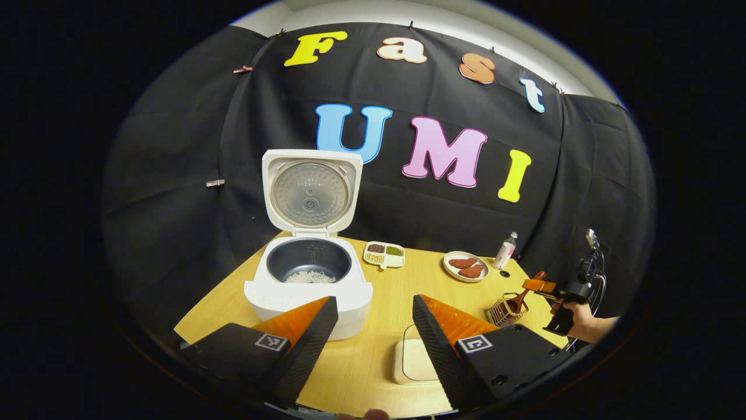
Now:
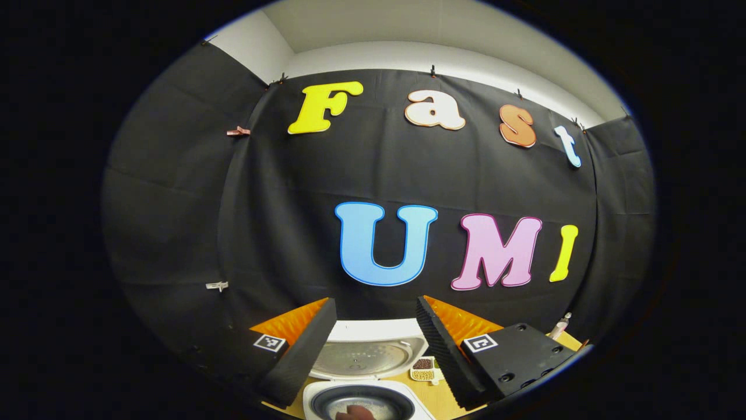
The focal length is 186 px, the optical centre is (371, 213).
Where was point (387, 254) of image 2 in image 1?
[352, 140]
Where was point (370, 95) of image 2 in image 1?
[352, 40]
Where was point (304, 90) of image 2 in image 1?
[299, 38]
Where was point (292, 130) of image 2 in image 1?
[287, 64]
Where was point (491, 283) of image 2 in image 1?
[437, 176]
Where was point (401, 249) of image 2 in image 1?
[363, 137]
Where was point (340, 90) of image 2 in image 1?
[328, 37]
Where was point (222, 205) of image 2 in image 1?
[227, 120]
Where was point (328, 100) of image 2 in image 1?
[318, 43]
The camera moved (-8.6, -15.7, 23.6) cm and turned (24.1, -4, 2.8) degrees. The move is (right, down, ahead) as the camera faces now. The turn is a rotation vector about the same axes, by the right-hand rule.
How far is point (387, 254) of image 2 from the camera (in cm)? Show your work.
Same point in image 1: (352, 140)
Lens distortion: too large to triangulate
Estimated depth ~ 55.1 cm
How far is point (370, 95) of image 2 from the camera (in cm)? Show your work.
Same point in image 1: (352, 40)
Lens distortion: too large to triangulate
Estimated depth ~ 62.0 cm
